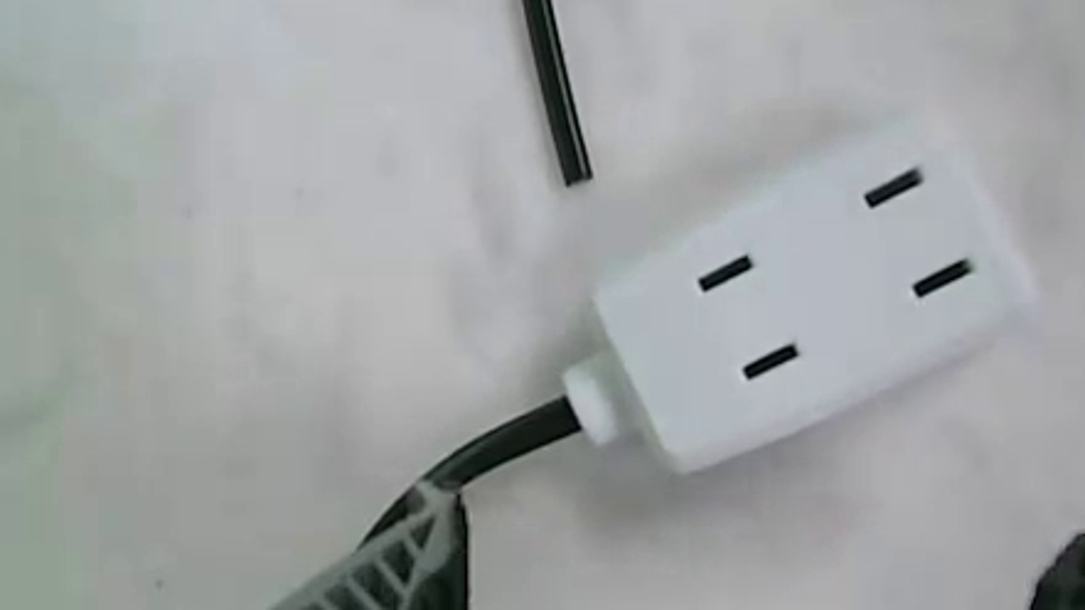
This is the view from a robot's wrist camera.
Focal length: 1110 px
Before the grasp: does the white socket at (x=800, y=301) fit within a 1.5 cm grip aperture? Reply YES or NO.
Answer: NO
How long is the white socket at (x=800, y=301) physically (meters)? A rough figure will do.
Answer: About 0.05 m
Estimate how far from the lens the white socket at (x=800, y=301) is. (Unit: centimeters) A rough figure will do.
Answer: About 13 cm
